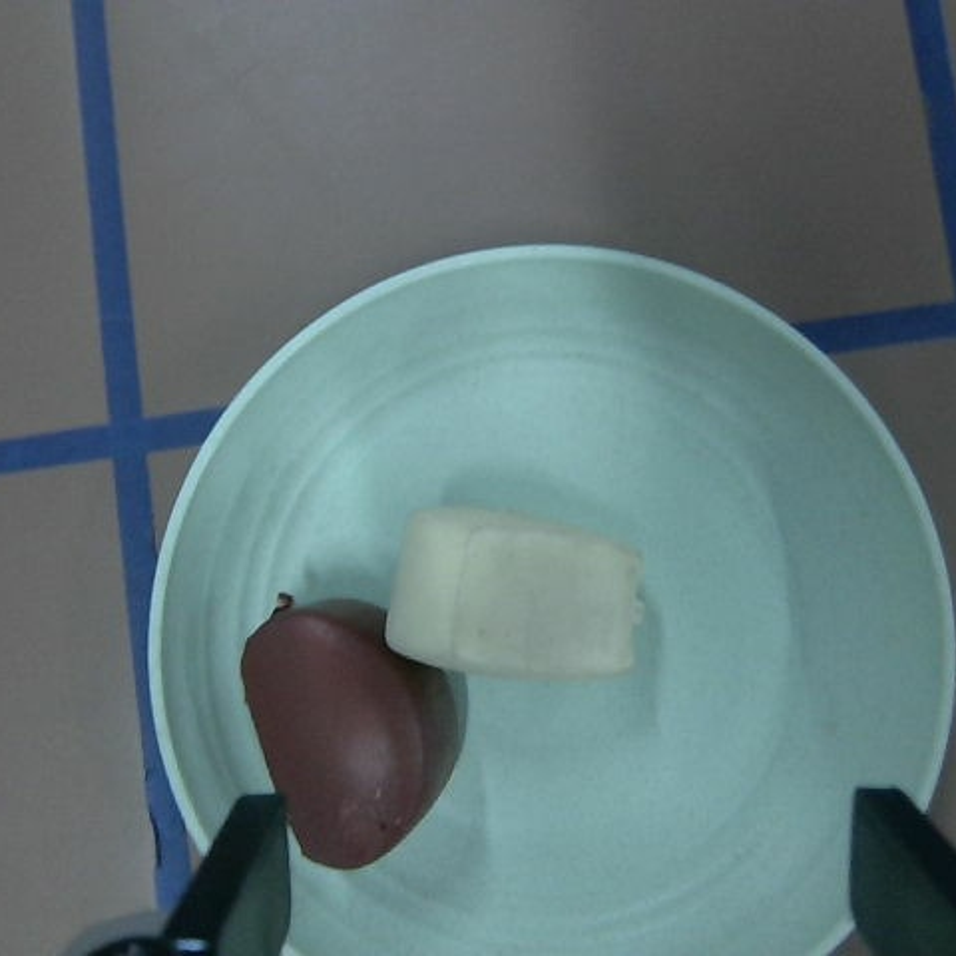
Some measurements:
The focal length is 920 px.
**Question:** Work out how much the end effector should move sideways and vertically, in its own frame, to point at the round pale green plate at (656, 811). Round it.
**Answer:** Go 3 cm to the right and 4 cm down.

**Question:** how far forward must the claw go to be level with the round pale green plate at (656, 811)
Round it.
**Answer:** 8 cm ahead.

